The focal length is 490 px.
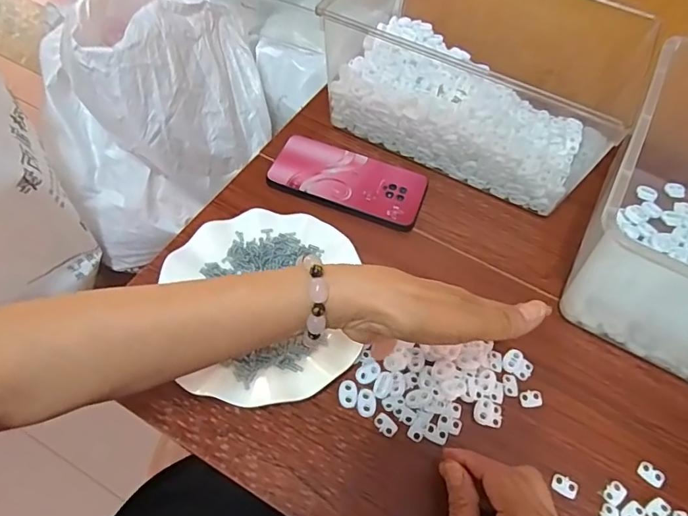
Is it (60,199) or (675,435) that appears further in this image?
(60,199)

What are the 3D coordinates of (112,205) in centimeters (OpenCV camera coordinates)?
(-37.9, -8.7, 79.6)

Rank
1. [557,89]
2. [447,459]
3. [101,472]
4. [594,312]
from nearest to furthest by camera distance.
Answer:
1. [447,459]
2. [594,312]
3. [557,89]
4. [101,472]

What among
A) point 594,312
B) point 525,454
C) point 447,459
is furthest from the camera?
point 594,312

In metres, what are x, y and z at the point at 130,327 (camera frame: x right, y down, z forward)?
(-0.114, 0.037, 0.259)

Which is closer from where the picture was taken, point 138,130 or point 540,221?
point 540,221

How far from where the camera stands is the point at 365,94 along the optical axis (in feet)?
1.73

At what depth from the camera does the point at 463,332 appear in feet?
0.93

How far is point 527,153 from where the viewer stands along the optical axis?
1.638 feet

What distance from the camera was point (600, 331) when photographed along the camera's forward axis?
44.2cm

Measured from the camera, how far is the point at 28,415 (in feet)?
0.84

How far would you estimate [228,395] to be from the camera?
0.38 m

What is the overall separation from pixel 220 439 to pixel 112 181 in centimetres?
56.0

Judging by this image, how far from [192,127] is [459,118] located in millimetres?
420

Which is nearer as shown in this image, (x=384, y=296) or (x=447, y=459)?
(x=384, y=296)

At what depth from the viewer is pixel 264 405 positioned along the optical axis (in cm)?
37.7

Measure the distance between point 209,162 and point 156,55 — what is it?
0.17 m

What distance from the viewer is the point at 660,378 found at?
436 millimetres

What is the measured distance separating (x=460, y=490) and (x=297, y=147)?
37.2 centimetres

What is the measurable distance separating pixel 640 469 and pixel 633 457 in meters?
0.01

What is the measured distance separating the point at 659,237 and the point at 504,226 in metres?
0.16

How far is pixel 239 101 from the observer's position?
800 millimetres

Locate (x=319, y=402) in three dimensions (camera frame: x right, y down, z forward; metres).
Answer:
(-0.020, 0.120, 0.403)
